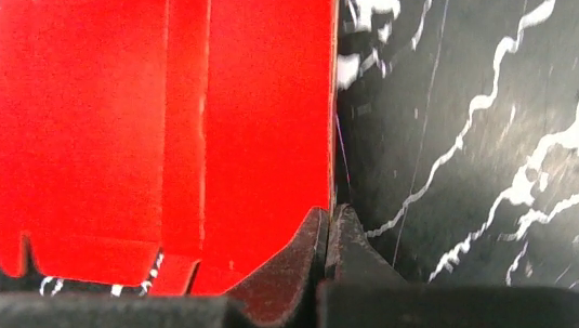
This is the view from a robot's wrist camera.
The distance between the camera and the surface at (x=121, y=193) comes out to 229 millimetres.
The distance between the camera and the surface at (x=518, y=104) comes out to 166 millimetres.
The distance between the camera and the surface at (x=71, y=175) comes out to 243 millimetres.
The distance between the camera and the surface at (x=247, y=323) comes out to 43 millimetres.
The distance between the camera and the surface at (x=205, y=314) comes out to 34 millimetres.
The distance between the camera and the surface at (x=77, y=46) comes out to 243 millimetres.
The surface at (x=484, y=102) lies at a distance from the surface at (x=71, y=175) of about 194 millimetres.
As far as I can tell, the surface at (x=484, y=102) is 172 millimetres from the camera.
